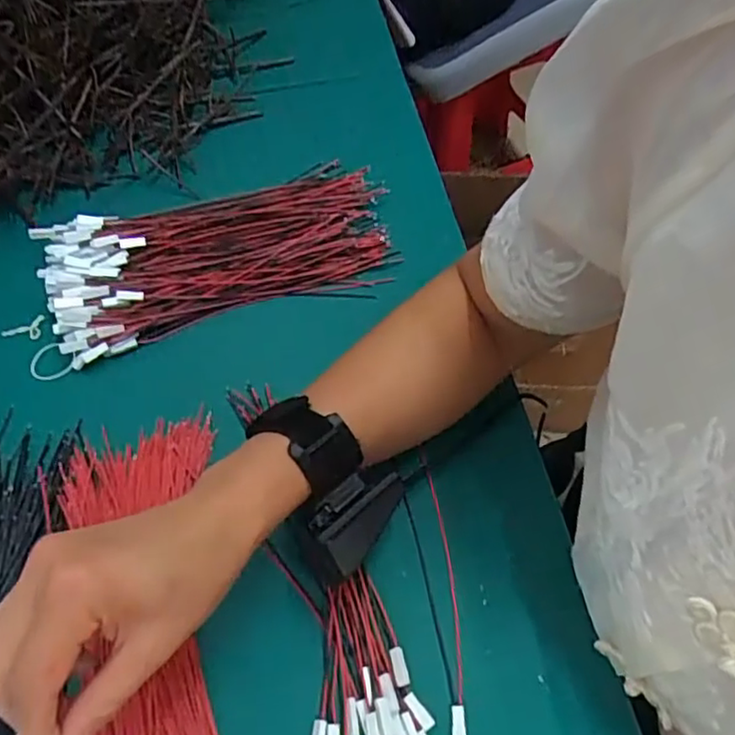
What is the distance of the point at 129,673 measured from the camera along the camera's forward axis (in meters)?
0.273

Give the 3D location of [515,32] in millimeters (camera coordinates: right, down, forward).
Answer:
(277, -629, 1214)

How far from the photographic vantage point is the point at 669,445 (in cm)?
27.1

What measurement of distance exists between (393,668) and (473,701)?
0.045 metres

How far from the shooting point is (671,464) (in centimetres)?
27.3

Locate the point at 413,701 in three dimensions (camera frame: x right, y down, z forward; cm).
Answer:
(2.4, 17.9, 34.6)

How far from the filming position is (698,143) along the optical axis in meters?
0.223

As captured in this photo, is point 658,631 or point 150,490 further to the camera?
point 150,490

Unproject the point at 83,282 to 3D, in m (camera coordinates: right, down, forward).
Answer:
(-0.209, -0.063, 0.478)

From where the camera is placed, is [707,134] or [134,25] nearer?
[707,134]

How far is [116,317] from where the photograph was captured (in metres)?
0.477

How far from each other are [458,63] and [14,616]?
117.1cm

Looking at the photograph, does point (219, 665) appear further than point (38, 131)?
No

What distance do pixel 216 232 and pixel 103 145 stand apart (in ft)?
0.516

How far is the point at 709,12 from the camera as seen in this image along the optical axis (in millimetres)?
215

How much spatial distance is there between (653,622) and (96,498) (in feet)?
1.075

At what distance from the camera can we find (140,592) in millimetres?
269

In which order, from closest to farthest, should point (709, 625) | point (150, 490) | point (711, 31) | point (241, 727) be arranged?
point (711, 31), point (709, 625), point (241, 727), point (150, 490)

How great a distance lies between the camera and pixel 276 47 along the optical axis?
2.878 feet

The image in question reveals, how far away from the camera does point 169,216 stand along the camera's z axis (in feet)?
1.751

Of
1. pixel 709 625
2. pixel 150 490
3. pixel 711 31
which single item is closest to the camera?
pixel 711 31

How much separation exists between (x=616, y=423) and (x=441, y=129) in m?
1.110
